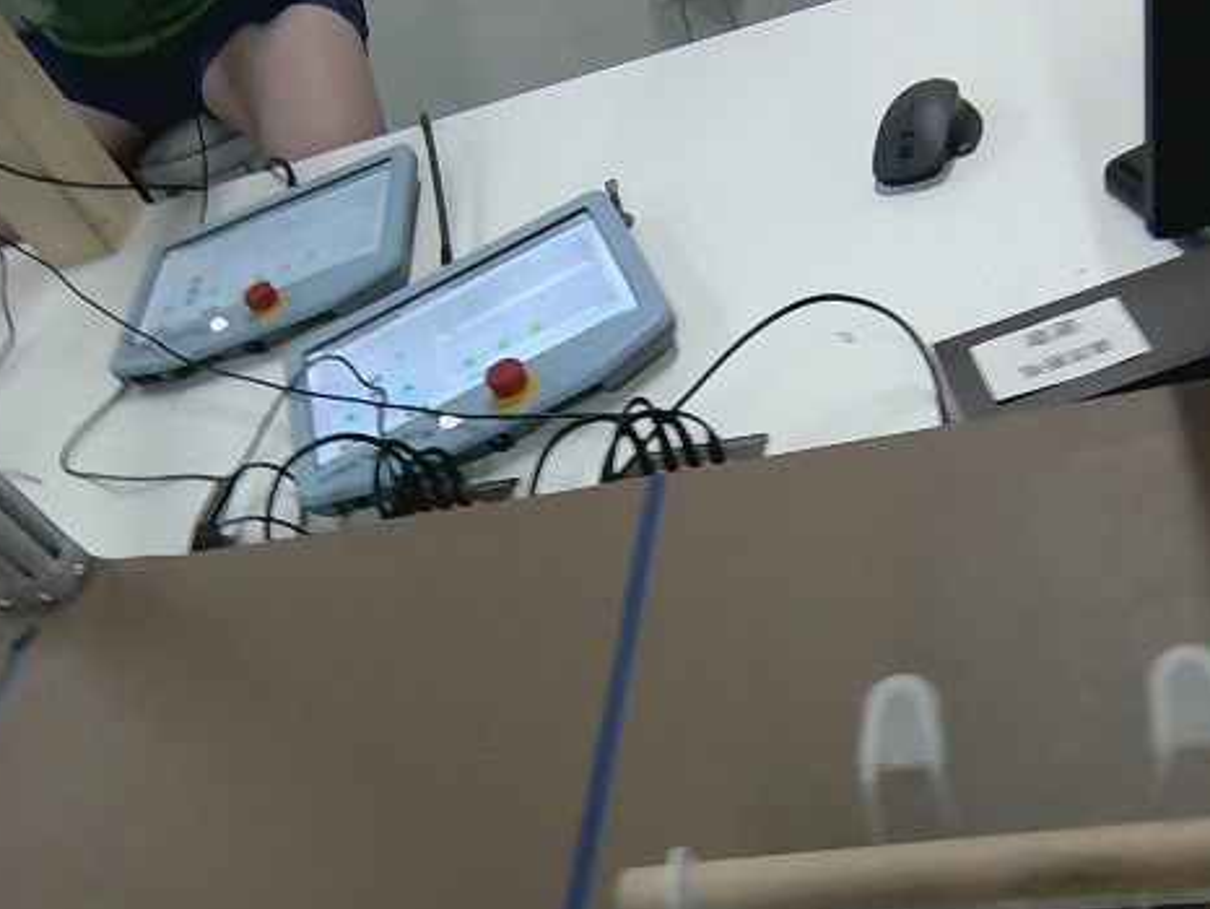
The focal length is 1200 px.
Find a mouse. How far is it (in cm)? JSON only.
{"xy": [928, 128], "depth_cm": 87.4}
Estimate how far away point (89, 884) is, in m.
0.576
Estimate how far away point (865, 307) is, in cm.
81.3
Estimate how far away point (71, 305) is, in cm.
127.4
